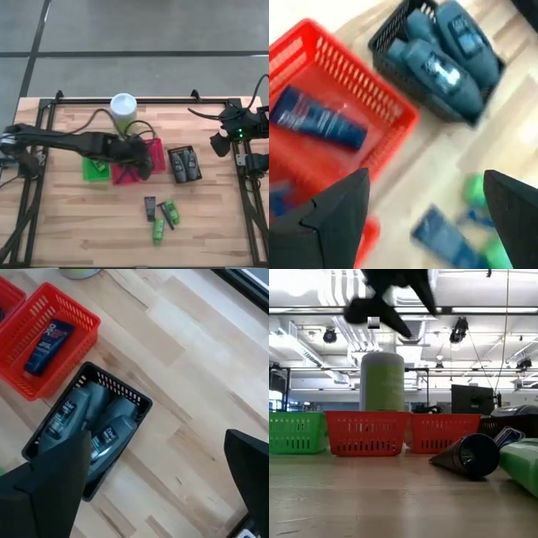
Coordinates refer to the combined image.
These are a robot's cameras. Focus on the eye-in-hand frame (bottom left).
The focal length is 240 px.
the black basket located at (134, 400) forward separation from the fingertips along the gripper's axis: 23 centimetres.
required lateral move for the black basket located at (134, 400): Left.
